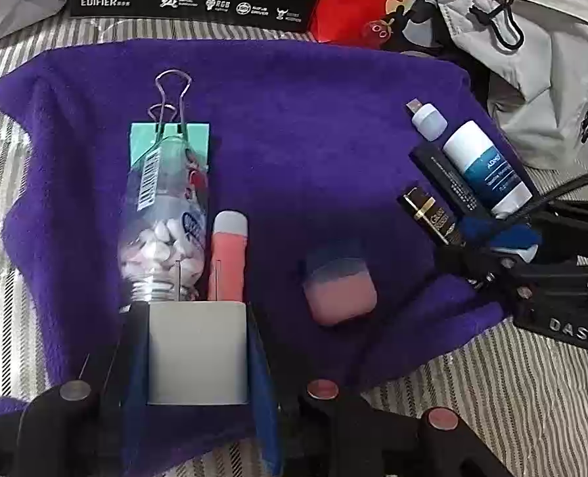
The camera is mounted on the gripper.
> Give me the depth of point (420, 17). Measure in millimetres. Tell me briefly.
326 millimetres or so.
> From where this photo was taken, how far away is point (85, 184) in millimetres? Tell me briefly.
I'd estimate 179 millimetres.
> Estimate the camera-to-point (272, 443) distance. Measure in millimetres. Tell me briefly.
75 millimetres.
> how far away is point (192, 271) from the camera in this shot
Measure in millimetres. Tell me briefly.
Around 159 millimetres.
